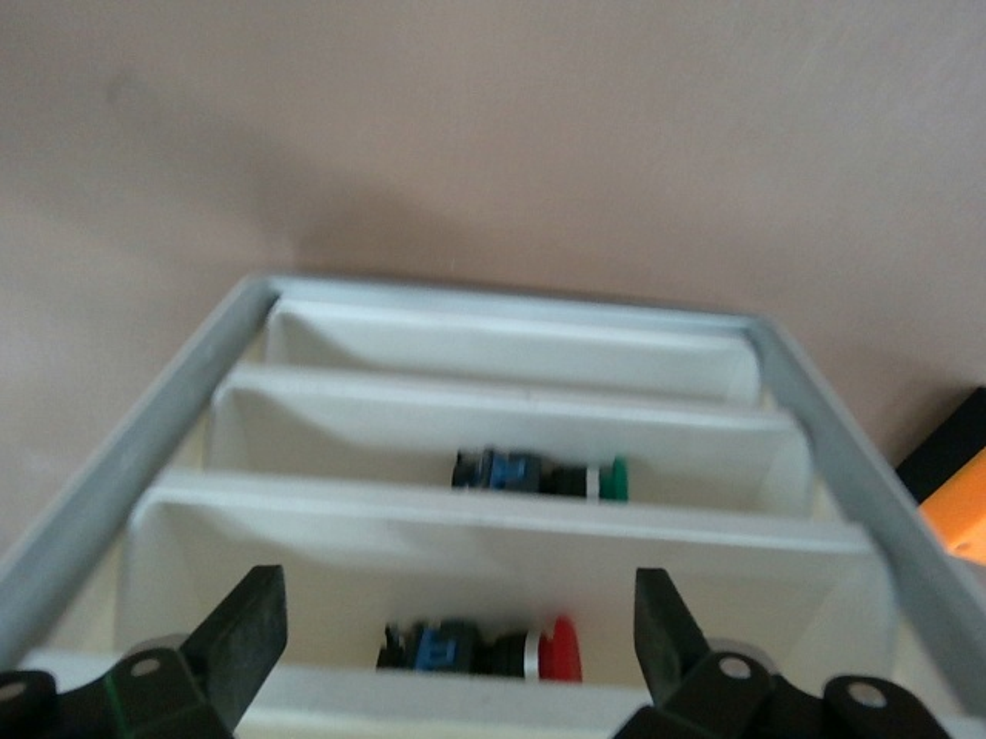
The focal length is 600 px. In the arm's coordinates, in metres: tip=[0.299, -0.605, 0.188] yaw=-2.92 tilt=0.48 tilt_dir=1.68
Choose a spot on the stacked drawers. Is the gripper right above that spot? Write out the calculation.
Stacked drawers: pixel (507, 533)
Where the gripper would land: (460, 601)
Error right in the picture ~ 0.012 m
Error up in the picture ~ -0.012 m (as if seen from straight overhead; perspective puts the point's pixel above the landing spot)
Picture right, in the arm's axes = (cos(yaw), sin(yaw)) = (cos(-2.92), sin(-2.92)) = (-0.976, -0.220)
Picture up, in the arm's axes = (-sin(yaw), cos(yaw)) = (0.220, -0.976)
Move = error right * picture right + error up * picture up = 0.012 * (-0.976, -0.220) + (-0.012) * (0.220, -0.976) = (-0.014, 0.009) m
New position = tip + move = (0.299, -0.605) + (-0.014, 0.009) = (0.285, -0.596) m
Length of the move = sqrt((-0.014)**2 + 0.009**2) = 0.017 m
Lined up (within 0.02 m)? 0.017 < 0.02, so yes
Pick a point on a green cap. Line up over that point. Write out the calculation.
Green cap: pixel (539, 473)
Where the gripper would land: (460, 601)
Error right in the picture ~ 0.023 m
Error up in the picture ~ -0.039 m (as if seen from straight overhead; perspective puts the point's pixel above the landing spot)
Picture right, in the arm's axes = (cos(yaw), sin(yaw)) = (cos(-2.92), sin(-2.92)) = (-0.976, -0.220)
Picture up, in the arm's axes = (-sin(yaw), cos(yaw)) = (0.220, -0.976)
Move = error right * picture right + error up * picture up = 0.023 * (-0.976, -0.220) + (-0.039) * (0.220, -0.976) = (-0.031, 0.033) m
New position = tip + move = (0.299, -0.605) + (-0.031, 0.033) = (0.268, -0.572) m
Length of the move = sqrt((-0.031)**2 + 0.033**2) = 0.045 m
Lined up before the move (within 0.02 m)? 0.045 >= 0.02, so no
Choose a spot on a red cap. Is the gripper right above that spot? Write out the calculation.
Red cap: pixel (563, 652)
Where the gripper would land: (460, 601)
Error right in the picture ~ 0.033 m
Error up in the picture ~ -0.069 m
Picture right, in the arm's axes = (cos(yaw), sin(yaw)) = (cos(-2.92), sin(-2.92)) = (-0.976, -0.220)
Picture up, in the arm's axes = (-sin(yaw), cos(yaw)) = (0.220, -0.976)
Move = error right * picture right + error up * picture up = 0.033 * (-0.976, -0.220) + (-0.069) * (0.220, -0.976) = (-0.047, 0.060) m
New position = tip + move = (0.299, -0.605) + (-0.047, 0.060) = (0.252, -0.545) m
Length of the move = sqrt((-0.047)**2 + 0.060**2) = 0.076 m
Lined up (within 0.02 m)? 0.076 >= 0.02, so no
